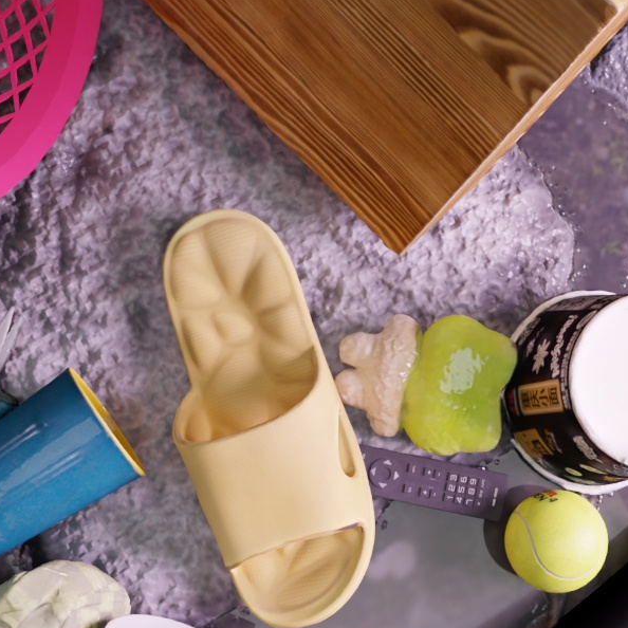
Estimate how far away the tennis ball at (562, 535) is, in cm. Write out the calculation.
Edge pixels: (503, 541), (609, 541)
Real size ≈ 6.8 cm
Size in pixels = 609 - 503 = 106 px
Focal length ≈ 970 px
Depth = focal length · real size / size in pixels = 970 · 6.8 / 106 = 62.2 cm
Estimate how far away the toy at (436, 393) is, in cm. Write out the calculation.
Edge pixels: (335, 378), (510, 378)
Real size ≈ 11.3 cm
Size in pixels = 510 - 335 = 175 px
Depth = focal length · real size / size in pixels = 970 · 11.3 / 175 = 62.6 cm
